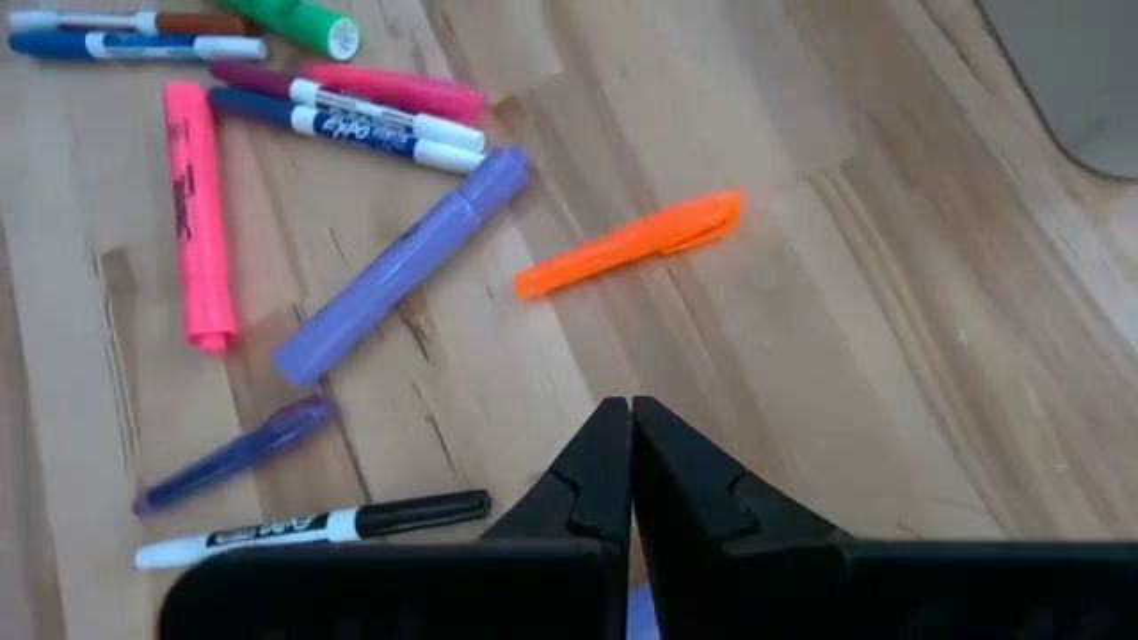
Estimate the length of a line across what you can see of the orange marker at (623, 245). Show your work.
Physical size ~ 8.6 cm
Opposite edges: (515, 282), (741, 206)
Size in pixels = sqrt((741 - 515)**2 + (282 - 206)**2) = 238 px
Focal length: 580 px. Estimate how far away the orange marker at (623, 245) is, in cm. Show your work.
Depth = focal length * physical size / size in pixels = 580 * 8.6 / 238 = 21.0 cm
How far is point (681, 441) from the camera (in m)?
0.084
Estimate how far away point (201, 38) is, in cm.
26.2
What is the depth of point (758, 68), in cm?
22.3
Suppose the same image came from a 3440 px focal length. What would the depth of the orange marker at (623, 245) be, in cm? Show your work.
Depth = focal length * physical size / size in pixels = 3440 * 8.6 / 238 = 124.3 cm
